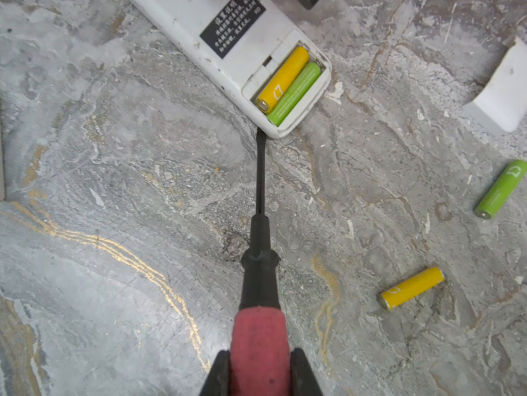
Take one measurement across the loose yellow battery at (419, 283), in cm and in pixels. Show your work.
Real size ~ 4.5 cm
Edges: (381, 304), (442, 271)
Size in the image = sqrt((442 - 381)**2 + (304 - 271)**2) = 69 px
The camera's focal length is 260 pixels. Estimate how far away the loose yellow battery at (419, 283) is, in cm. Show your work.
Distance from the camera = focal length * real size / size in the image = 260 * 4.5 / 69 = 17.0 cm
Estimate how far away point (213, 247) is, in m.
0.160
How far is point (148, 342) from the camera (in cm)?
15.7
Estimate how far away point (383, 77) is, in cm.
17.1
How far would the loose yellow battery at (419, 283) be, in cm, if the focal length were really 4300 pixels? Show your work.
Distance from the camera = focal length * real size / size in the image = 4300 * 4.5 / 69 = 280.4 cm
